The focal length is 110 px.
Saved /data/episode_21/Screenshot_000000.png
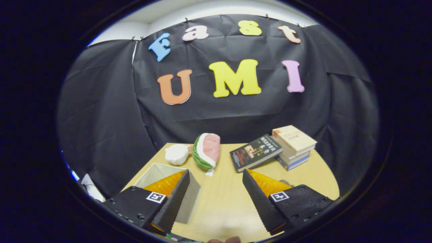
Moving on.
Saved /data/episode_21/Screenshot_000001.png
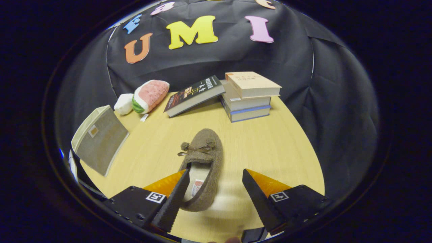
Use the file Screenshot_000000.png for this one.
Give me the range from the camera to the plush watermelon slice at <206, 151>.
The depth is 53.5 cm.
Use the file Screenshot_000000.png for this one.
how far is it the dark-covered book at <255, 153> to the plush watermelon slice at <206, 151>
About 25.6 cm apart.
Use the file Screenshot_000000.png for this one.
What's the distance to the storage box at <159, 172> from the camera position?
Somewhere near 39.1 cm.
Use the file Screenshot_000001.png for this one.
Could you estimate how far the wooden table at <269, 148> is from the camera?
25.5 cm or so.
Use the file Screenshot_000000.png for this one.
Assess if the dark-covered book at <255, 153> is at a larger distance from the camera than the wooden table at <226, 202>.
Yes.
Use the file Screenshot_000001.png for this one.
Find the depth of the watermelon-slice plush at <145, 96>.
The depth is 42.7 cm.
